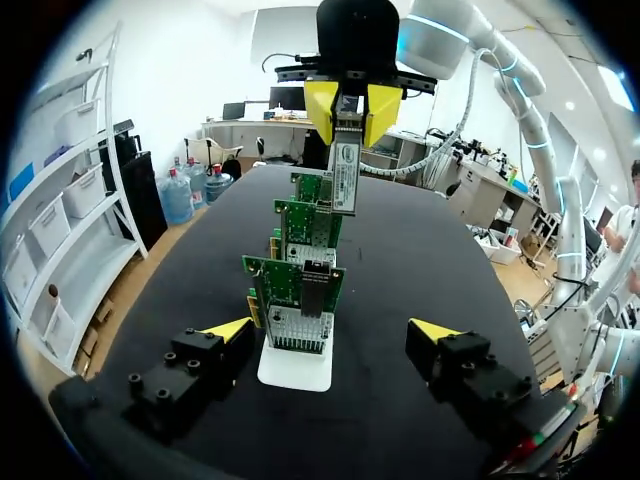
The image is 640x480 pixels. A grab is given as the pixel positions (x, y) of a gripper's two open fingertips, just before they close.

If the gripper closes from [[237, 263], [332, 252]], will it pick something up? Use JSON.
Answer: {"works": false, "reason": "misses"}

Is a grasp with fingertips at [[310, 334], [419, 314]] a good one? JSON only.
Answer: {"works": false, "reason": "misses"}

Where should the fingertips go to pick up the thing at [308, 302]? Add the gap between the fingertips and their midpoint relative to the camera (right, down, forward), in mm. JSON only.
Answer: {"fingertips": [[241, 304], [350, 284]], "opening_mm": 80, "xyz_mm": [-22, 35, 141]}

